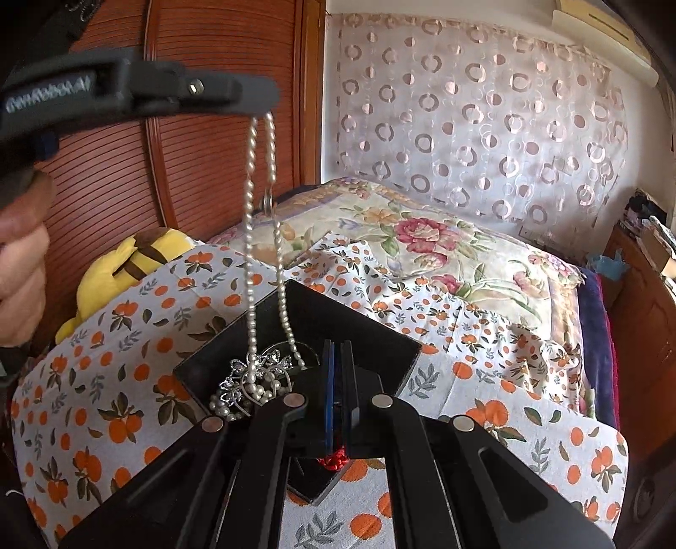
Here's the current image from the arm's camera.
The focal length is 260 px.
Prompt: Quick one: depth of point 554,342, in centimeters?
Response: The depth is 50.0 centimeters.

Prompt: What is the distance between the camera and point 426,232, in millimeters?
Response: About 994 millimeters from the camera.

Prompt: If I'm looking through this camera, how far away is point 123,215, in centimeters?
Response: Point 123,215 sits about 60.6 centimeters away.

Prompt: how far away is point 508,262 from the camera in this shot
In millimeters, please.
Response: The depth is 848 millimeters.

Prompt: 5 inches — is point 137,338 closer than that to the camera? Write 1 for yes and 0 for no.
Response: 0

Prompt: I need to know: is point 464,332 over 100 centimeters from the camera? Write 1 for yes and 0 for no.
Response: 0

